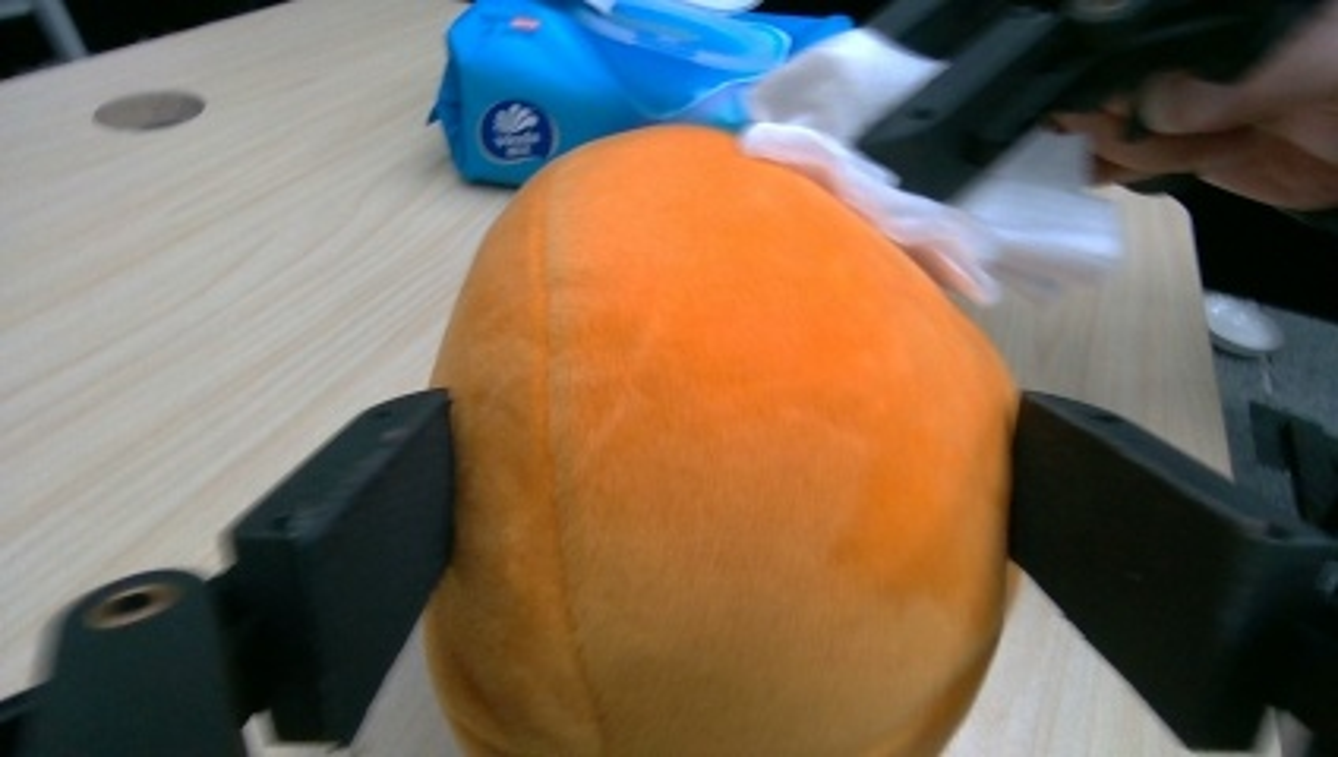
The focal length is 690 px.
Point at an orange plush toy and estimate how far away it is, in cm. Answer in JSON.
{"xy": [721, 591], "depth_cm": 7.6}
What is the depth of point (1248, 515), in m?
0.063
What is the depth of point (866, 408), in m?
0.081
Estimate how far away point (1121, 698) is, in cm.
17.6
